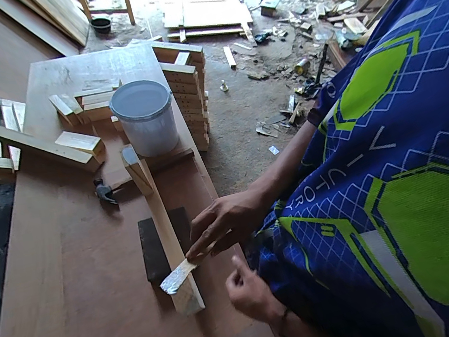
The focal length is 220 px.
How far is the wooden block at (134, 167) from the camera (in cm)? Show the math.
Endpoints: (123, 148), (150, 194)
Actual span ≈ 13.3 cm
Span in pixels = √((150 − 123)² + (194 − 148)²) = 53 px
Depth = focal length × actual span ÷ span in pixels = 220 × 13.3 ÷ 53 = 55.2 cm
